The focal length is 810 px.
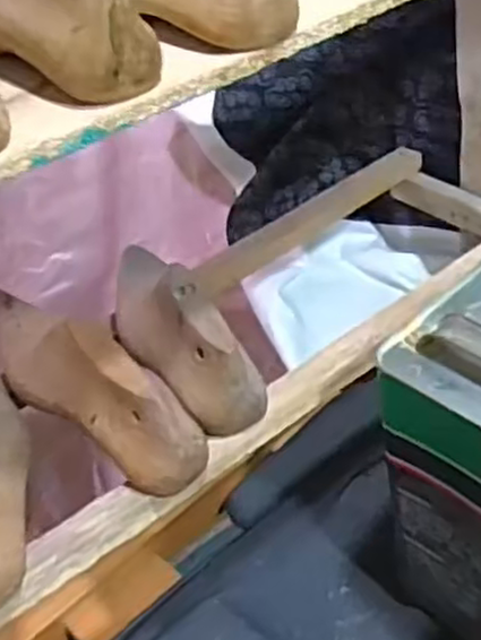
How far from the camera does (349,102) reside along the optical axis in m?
0.832

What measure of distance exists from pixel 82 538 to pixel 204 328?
145mm

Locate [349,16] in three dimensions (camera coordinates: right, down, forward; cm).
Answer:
(5.9, -16.6, 43.3)

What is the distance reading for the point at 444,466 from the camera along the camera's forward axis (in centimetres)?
48.6

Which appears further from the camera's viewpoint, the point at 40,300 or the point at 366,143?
the point at 40,300

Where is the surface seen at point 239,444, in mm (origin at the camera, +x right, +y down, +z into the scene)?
(0, 81, 529)

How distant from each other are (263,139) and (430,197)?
0.213 meters

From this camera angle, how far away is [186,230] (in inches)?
41.25

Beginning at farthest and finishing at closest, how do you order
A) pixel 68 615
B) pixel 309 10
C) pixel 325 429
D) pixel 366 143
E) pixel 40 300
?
pixel 40 300, pixel 366 143, pixel 325 429, pixel 68 615, pixel 309 10

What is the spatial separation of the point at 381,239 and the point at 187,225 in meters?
0.263

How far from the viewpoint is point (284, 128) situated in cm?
86.5

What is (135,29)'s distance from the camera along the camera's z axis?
367 millimetres

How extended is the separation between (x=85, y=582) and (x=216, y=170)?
0.530 m

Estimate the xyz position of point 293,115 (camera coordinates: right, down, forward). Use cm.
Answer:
(5.7, -21.8, 85.0)

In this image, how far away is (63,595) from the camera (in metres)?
0.648

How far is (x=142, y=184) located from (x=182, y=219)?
7.0cm

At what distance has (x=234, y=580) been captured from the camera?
64.0cm

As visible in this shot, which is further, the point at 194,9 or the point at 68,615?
the point at 68,615

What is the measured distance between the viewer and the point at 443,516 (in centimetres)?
51.6

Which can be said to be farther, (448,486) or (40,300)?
(40,300)

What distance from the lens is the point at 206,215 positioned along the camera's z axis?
1.045m

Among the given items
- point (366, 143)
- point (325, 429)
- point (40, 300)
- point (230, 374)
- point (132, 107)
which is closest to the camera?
point (132, 107)

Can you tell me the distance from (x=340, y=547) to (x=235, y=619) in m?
0.103
